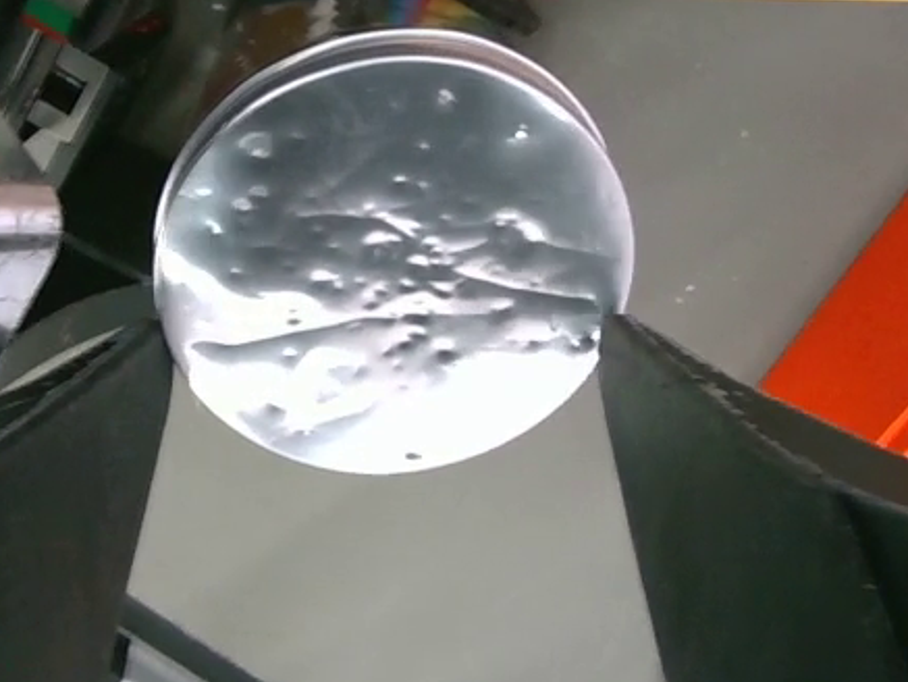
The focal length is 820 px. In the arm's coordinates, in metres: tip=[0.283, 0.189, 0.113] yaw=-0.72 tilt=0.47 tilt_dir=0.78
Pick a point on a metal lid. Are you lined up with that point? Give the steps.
Metal lid: pixel (393, 229)
Where the gripper would land: (384, 331)
Offset right in the picture ≈ 0.001 m
Offset up in the picture ≈ 0.021 m
Picture right, in the arm's axes = (cos(yaw), sin(yaw)) = (cos(-0.72), sin(-0.72)) = (0.752, -0.659)
Picture up, in the arm's axes = (-sin(yaw), cos(yaw)) = (0.659, 0.752)
Move = offset right × picture right + offset up × picture up = 0.001 × (0.752, -0.659) + 0.021 × (0.659, 0.752) = (0.015, 0.015) m
Goal = tip + move = (0.283, 0.189) + (0.015, 0.015) = (0.298, 0.204) m
Length of the move = √(0.015² + 0.015²) = 0.021 m
Lined up (within 0.02 m)? 0.021 ≥ 0.02, so no
